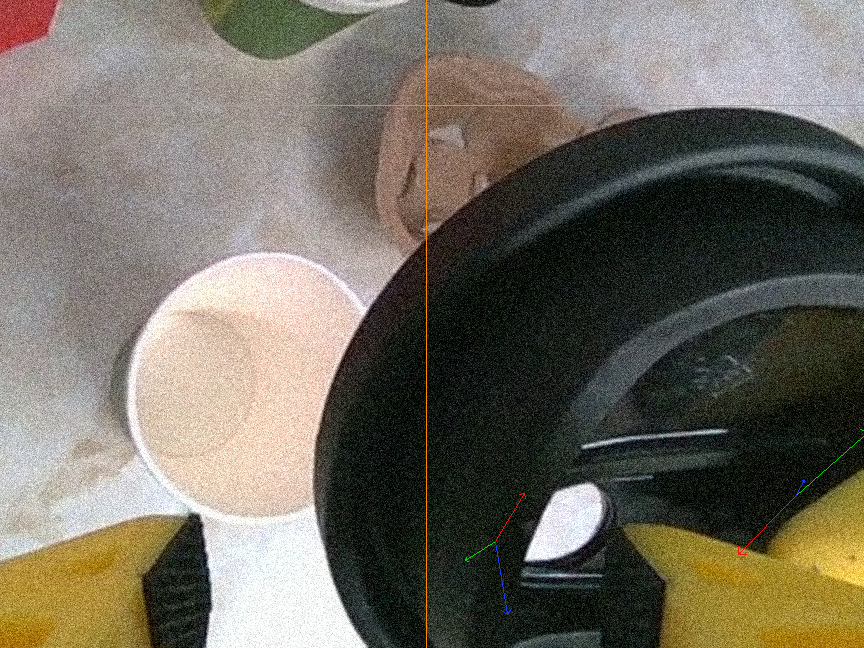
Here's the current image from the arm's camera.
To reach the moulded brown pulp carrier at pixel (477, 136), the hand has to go right.
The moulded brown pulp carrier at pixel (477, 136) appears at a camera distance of 19 inches.
